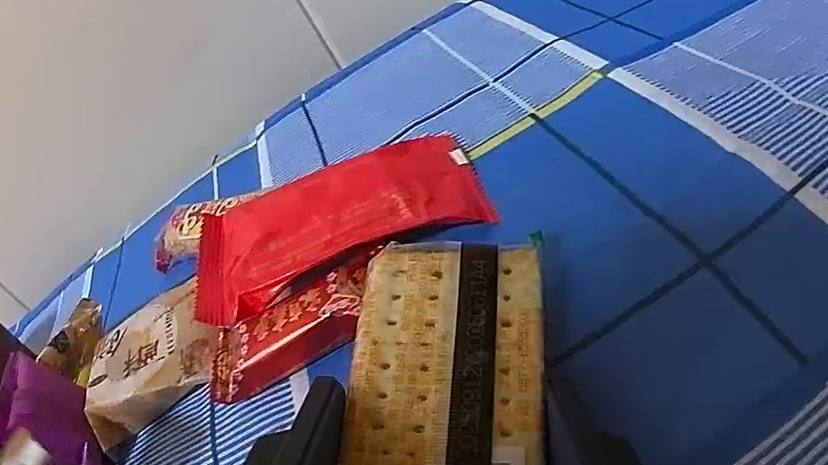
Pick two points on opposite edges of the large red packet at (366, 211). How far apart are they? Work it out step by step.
Actual span ≈ 12.0 cm
Opposite edges: (197, 277), (473, 170)
Span in pixels = √((473 - 197)² + (277 - 170)²) = 296 px
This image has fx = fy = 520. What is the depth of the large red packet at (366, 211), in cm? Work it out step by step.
Distance from the camera = focal length × actual span / span in pixels = 520 × 12.0 / 296 = 21.1 cm
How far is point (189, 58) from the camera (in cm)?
35.8
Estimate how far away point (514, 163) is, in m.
0.210
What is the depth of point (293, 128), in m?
0.328
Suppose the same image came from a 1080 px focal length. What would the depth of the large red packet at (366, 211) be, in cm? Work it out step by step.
Distance from the camera = focal length × actual span / span in pixels = 1080 × 12.0 / 296 = 43.8 cm
